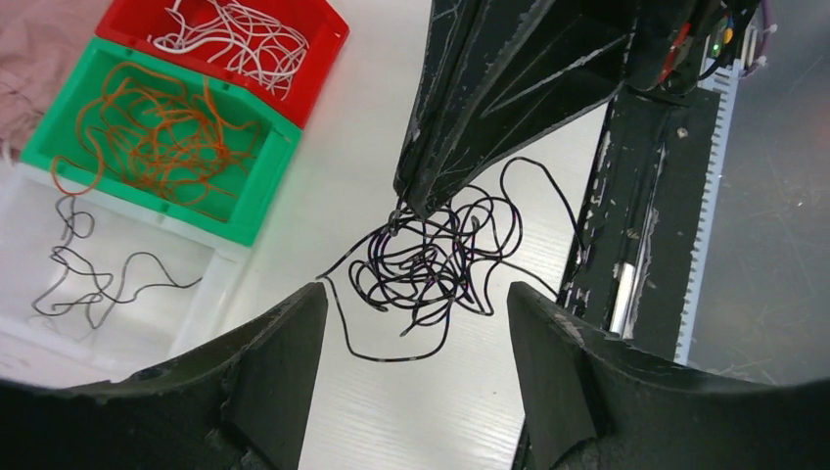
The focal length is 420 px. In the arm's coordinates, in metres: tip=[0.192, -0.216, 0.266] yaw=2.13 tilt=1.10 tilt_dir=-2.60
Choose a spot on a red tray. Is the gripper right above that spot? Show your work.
Red tray: at (136, 19)
Spot straight below the gripper: (411, 314)
Offset right in the picture ≈ -0.247 m
Offset up in the picture ≈ 0.258 m
Picture right, in the arm's axes = (cos(yaw), sin(yaw)) = (cos(2.13), sin(2.13)) = (-0.531, 0.848)
Picture up, in the arm's axes = (-sin(yaw), cos(yaw)) = (-0.848, -0.531)
Move = offset right × picture right + offset up × picture up = -0.247 × (-0.531, 0.848) + 0.258 × (-0.848, -0.531) = (-0.088, -0.346) m
New position = tip + move = (0.192, -0.216) + (-0.088, -0.346) = (0.104, -0.562) m
Length of the move = √((-0.088)² + (-0.346)²) = 0.357 m
Lined up (within 0.02 m)? 0.357 ≥ 0.02, so no
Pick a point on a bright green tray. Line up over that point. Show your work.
Bright green tray: at (240, 108)
Spot straight below the gripper: (411, 314)
Offset right in the picture ≈ -0.149 m
Offset up in the picture ≈ 0.173 m
Picture right, in the arm's axes = (cos(yaw), sin(yaw)) = (cos(2.13), sin(2.13)) = (-0.531, 0.848)
Picture up, in the arm's axes = (-sin(yaw), cos(yaw)) = (-0.848, -0.531)
Move = offset right × picture right + offset up × picture up = -0.149 × (-0.531, 0.848) + 0.173 × (-0.848, -0.531) = (-0.068, -0.218) m
New position = tip + move = (0.192, -0.216) + (-0.068, -0.218) = (0.124, -0.434) m
Length of the move = √((-0.068)² + (-0.218)²) = 0.228 m
Already lined up (within 0.02 m)? 0.228 ≥ 0.02, so no
